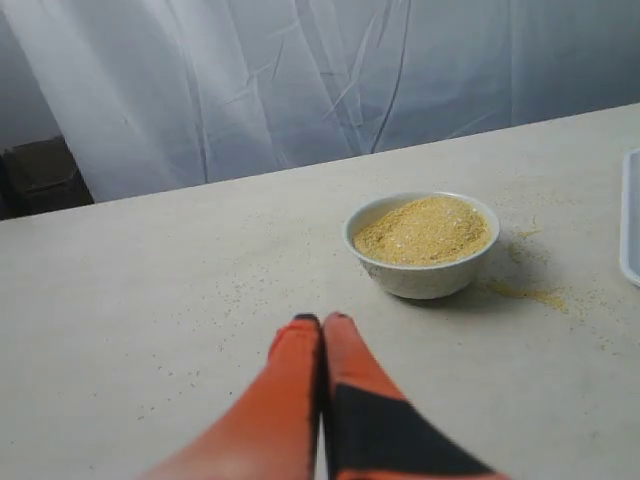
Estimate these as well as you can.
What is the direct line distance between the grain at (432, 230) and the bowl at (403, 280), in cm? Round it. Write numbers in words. six centimetres
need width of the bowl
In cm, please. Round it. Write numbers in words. eleven centimetres
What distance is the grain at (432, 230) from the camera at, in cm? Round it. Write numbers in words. forty-one centimetres
